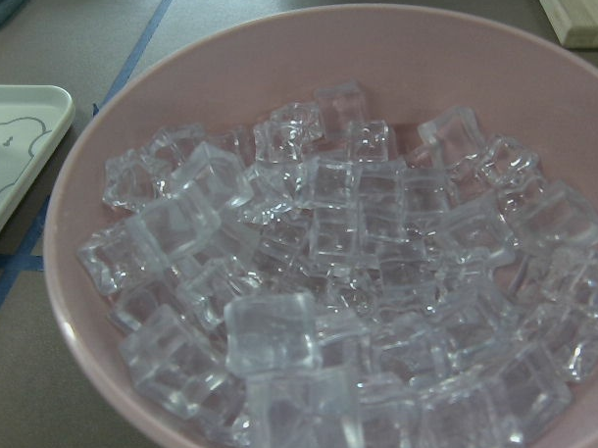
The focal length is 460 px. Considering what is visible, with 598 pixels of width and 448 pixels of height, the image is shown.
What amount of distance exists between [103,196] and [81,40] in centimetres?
30.6

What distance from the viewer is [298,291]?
0.639ft

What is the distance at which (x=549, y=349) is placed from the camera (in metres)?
0.14

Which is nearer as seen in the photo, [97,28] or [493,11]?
[493,11]

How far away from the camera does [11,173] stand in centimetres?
30.3

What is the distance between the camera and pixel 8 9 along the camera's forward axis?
0.44 metres

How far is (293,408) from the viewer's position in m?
0.12

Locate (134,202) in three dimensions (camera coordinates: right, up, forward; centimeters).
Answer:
(-6.1, 0.8, 17.1)

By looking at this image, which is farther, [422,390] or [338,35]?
[338,35]

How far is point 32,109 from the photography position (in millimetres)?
345

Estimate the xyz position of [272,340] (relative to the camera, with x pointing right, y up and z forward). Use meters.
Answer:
(-0.008, -0.033, 0.130)

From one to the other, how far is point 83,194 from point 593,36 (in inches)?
14.47

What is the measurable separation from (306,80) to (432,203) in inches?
3.40

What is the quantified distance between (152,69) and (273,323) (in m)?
0.12

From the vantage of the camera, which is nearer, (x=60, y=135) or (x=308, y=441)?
(x=308, y=441)

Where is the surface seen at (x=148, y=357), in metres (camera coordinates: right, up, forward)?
(-0.042, -0.037, 0.127)

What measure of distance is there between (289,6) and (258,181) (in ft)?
0.93

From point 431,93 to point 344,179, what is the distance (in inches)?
2.55

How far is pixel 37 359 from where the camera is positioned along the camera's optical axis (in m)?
0.22

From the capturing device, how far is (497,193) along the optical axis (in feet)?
0.65

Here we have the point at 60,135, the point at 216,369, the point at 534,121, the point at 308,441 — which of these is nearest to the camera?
the point at 308,441

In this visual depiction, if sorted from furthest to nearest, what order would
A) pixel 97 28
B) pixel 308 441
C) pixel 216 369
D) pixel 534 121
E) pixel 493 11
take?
pixel 97 28, pixel 493 11, pixel 534 121, pixel 216 369, pixel 308 441

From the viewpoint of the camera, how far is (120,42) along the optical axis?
39.8cm
